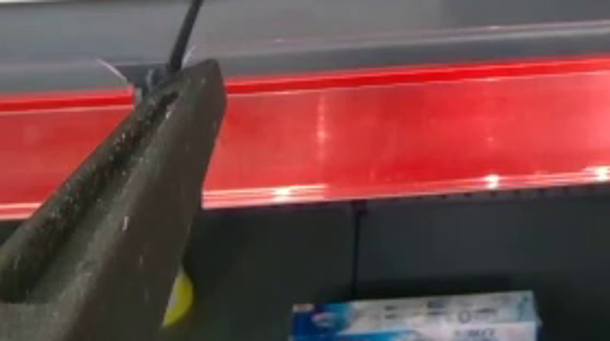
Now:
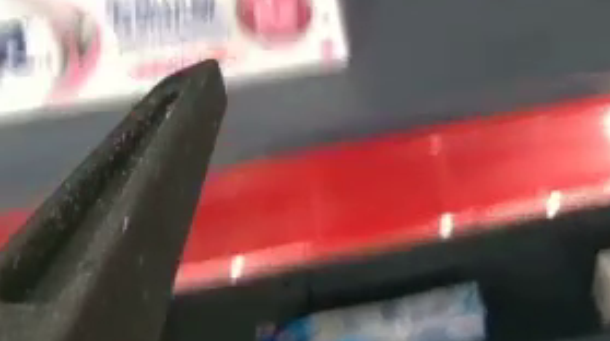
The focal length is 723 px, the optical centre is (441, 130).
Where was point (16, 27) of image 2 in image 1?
out of view
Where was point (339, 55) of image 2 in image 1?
out of view
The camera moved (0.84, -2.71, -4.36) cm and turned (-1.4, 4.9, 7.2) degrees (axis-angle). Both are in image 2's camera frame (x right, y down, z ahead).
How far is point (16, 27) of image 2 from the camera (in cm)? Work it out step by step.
Same point in image 1: out of view, so can't triangulate
Depth ≈ 26.1 cm
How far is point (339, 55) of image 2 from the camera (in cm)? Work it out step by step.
Same point in image 1: out of view, so can't triangulate
Depth ≈ 29.1 cm
